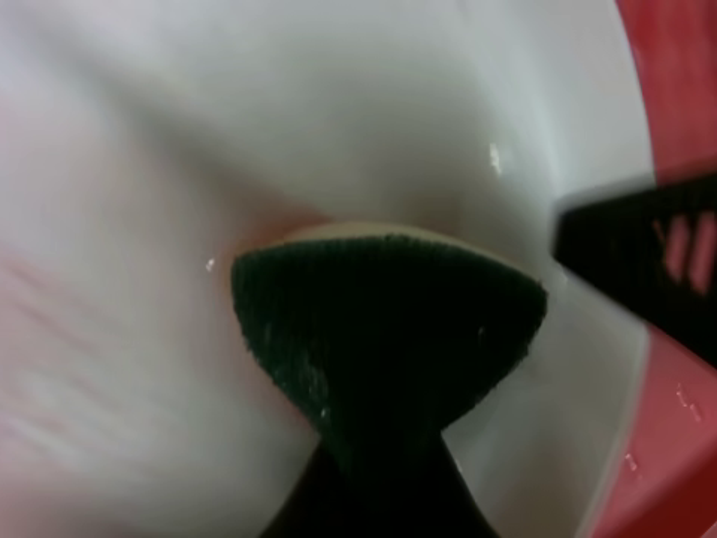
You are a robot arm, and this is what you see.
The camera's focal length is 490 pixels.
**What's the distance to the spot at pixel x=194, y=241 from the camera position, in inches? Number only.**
2.9

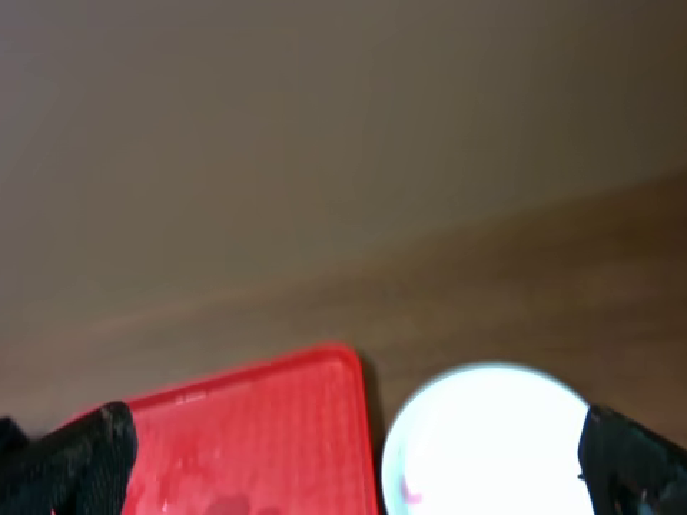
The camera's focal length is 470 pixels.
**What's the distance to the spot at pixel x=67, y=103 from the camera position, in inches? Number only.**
22.1

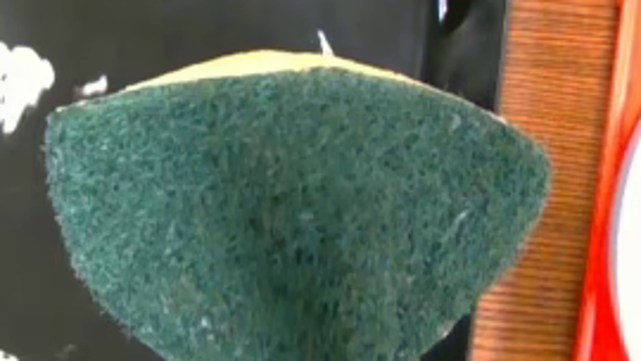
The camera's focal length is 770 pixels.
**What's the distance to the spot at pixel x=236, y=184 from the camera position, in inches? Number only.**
2.9

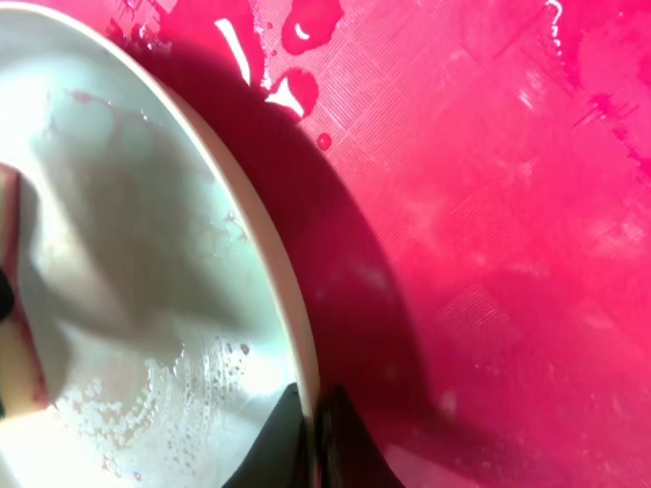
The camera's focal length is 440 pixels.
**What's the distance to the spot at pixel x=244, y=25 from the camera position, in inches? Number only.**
3.7

